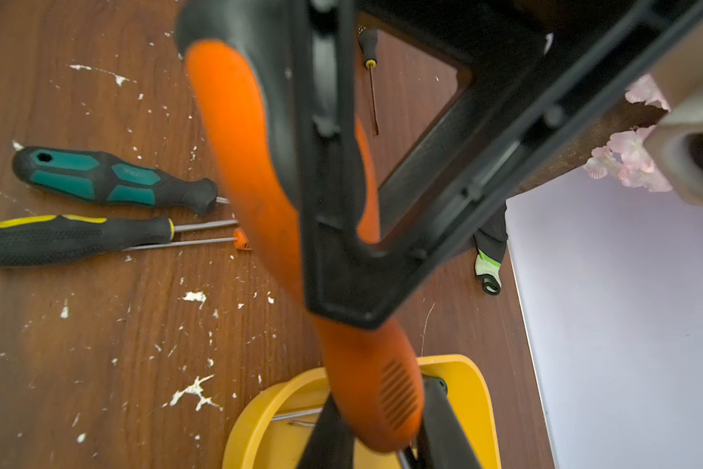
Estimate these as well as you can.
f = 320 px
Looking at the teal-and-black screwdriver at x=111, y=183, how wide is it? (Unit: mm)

30 mm

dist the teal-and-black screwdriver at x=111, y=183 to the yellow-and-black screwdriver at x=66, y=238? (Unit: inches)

1.6 in

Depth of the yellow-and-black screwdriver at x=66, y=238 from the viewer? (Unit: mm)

187 mm

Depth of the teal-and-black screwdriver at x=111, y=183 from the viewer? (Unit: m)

0.211 m

